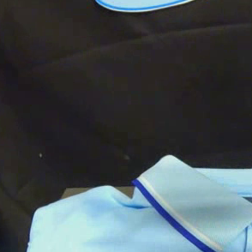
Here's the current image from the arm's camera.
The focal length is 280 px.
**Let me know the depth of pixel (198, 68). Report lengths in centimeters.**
About 58.4 cm

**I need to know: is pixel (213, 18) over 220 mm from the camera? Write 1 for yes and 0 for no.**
1

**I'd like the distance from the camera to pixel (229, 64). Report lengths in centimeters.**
About 55.7 cm

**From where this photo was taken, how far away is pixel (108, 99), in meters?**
About 0.690 m

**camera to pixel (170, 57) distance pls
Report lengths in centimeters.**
About 58.9 cm

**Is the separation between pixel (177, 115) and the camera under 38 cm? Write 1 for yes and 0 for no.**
0

